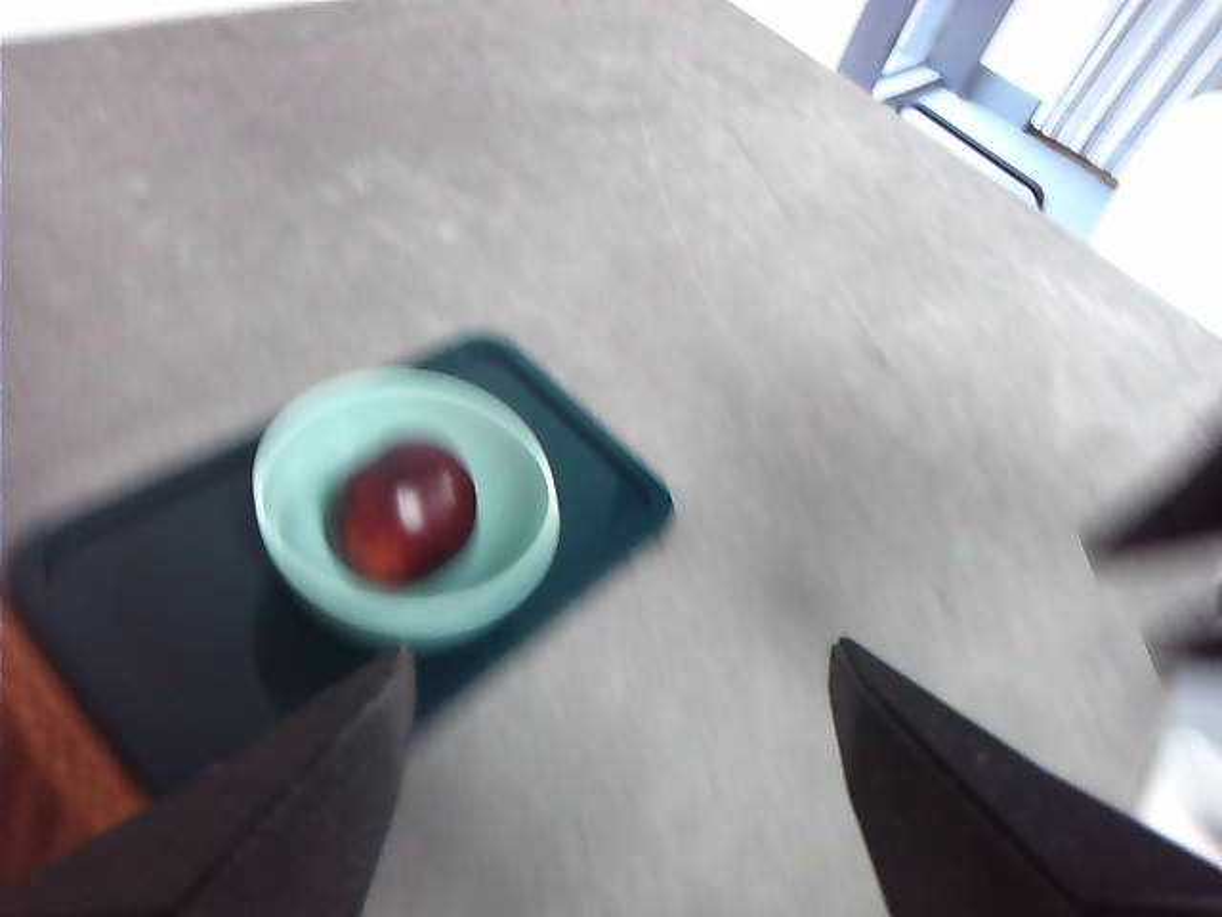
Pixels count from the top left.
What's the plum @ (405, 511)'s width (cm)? 6.3 centimeters
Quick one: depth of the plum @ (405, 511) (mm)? 352 millimeters
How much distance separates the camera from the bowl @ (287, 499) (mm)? 369 millimeters
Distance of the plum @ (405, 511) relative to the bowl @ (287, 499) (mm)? 57 millimeters
